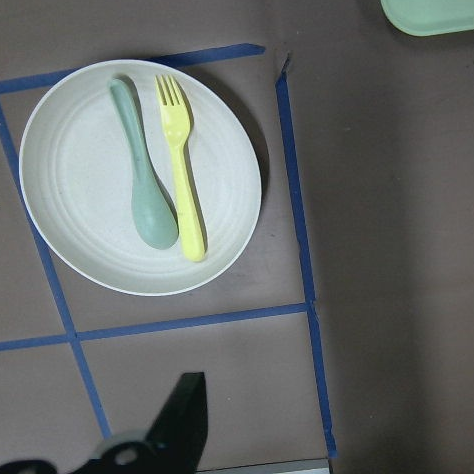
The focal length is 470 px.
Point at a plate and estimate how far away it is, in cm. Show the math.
Location: (75, 174)
Opposite edges: (51, 89), (228, 266)
Size in pixels = sqrt((228 - 51)**2 + (266 - 89)**2) = 250 px
Physical size ~ 20.3 cm
Depth = focal length * physical size / size in pixels = 470 * 20.3 / 250 = 38.2 cm
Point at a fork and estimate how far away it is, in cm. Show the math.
Location: (175, 119)
Opposite edges: (168, 75), (198, 260)
Size in pixels = sqrt((198 - 168)**2 + (260 - 75)**2) = 187 px
Physical size ~ 16.1 cm
Depth = focal length * physical size / size in pixels = 470 * 16.1 / 187 = 40.5 cm
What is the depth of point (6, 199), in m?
0.424
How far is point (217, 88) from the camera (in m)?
0.395
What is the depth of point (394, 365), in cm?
49.0
